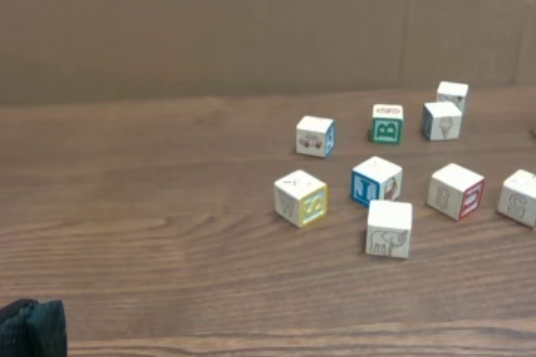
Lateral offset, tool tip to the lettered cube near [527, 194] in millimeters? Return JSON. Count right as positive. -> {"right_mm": 183}
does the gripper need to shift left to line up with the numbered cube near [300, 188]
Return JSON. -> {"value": false}
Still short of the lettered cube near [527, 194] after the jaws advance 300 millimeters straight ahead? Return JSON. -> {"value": false}
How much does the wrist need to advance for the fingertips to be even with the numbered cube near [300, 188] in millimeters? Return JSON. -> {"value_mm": 260}
